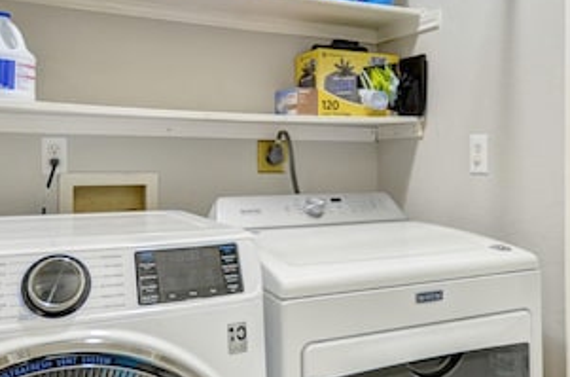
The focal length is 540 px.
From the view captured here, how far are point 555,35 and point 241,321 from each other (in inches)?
42.4

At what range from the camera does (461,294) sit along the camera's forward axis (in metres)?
1.21

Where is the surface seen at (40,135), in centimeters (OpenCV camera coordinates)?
(-72, -16, 159)

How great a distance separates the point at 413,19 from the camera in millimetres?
1839

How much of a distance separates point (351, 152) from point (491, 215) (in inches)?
25.0

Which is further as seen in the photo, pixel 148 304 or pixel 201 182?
pixel 201 182

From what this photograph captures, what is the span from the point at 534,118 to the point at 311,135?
2.56ft

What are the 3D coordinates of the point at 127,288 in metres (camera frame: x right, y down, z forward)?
(-0.27, 0.17, 0.93)

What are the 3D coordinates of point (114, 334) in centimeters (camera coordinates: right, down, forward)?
(-28, 23, 88)

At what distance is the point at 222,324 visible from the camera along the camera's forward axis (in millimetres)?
979

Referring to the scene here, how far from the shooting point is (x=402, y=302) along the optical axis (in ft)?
3.76

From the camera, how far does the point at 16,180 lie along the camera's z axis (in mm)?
1570

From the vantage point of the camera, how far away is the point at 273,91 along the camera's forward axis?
1.93 meters

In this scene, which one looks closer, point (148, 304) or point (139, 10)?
point (148, 304)

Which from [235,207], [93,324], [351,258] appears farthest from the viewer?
[235,207]

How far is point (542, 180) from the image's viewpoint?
142 cm

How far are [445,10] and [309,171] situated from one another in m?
0.73

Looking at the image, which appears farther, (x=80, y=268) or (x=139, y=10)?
(x=139, y=10)

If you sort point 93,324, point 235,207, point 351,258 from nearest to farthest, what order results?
1. point 93,324
2. point 351,258
3. point 235,207

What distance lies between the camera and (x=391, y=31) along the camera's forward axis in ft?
6.45

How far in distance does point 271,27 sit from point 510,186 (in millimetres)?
961

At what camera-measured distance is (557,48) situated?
53.8 inches

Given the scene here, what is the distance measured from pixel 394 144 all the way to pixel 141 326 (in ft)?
4.37
